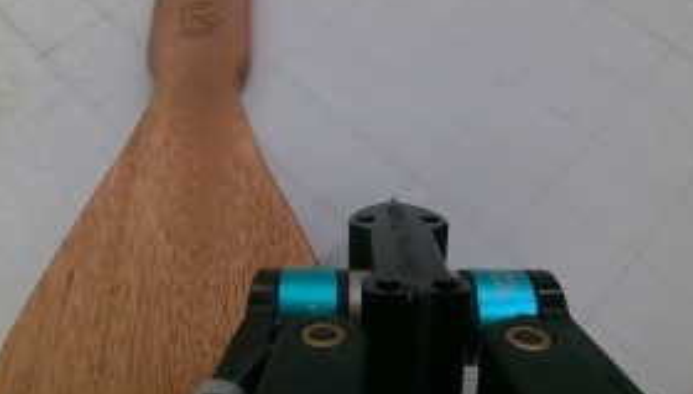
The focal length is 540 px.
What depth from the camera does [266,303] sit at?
0.077 m

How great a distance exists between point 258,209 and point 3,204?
0.195ft

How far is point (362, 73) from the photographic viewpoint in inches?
5.55

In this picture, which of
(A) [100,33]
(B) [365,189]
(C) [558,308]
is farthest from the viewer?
(A) [100,33]

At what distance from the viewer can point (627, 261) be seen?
0.117 meters

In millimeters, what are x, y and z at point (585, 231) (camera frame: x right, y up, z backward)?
(53, -8, -120)

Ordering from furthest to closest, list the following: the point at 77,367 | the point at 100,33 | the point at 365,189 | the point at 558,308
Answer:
the point at 100,33 > the point at 365,189 > the point at 77,367 > the point at 558,308

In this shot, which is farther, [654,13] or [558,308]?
[654,13]

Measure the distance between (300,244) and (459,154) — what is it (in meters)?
0.046

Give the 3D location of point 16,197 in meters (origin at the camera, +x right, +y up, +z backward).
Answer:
(-0.077, 0.000, -0.123)

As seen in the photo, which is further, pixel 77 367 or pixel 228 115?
pixel 228 115

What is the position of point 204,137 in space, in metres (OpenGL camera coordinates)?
(-0.034, 0.014, -0.129)

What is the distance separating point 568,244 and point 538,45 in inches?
2.26

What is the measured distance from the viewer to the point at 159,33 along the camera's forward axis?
0.470ft

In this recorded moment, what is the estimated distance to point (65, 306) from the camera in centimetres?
11.0

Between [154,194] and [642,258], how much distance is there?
0.109m

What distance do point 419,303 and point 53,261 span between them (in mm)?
87

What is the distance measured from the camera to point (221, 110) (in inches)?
5.25

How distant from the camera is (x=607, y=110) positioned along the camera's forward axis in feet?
0.446

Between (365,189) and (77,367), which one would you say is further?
(365,189)

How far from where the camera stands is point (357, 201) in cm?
12.3

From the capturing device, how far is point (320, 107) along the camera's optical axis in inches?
5.34

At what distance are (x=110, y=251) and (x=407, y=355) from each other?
2.99 inches
